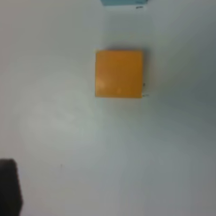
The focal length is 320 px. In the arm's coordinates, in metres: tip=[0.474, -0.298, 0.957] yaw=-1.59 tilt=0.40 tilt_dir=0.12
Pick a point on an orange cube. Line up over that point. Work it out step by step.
Orange cube: at (119, 72)
Where the gripper would land: (141, 117)
Gap right in the image ≈ -0.020 m
Gap up in the image ≈ 0.043 m
Image right, in the arm's axes = (cos(yaw), sin(yaw)) = (cos(-1.59), sin(-1.59)) = (-0.019, -1.000)
Image up, in the arm's axes = (-sin(yaw), cos(yaw)) = (1.000, -0.019)
Move = gap right · image right + gap up · image up = -0.020 · (-0.019, -1.000) + 0.043 · (1.000, -0.019) = (0.043, 0.019) m
Goal = tip + move = (0.474, -0.298) + (0.043, 0.019) = (0.517, -0.279) m
Length of the move = √(0.043² + 0.019²) = 0.047 m
Lined up already (within 0.02 m)? 0.047 ≥ 0.02, so no
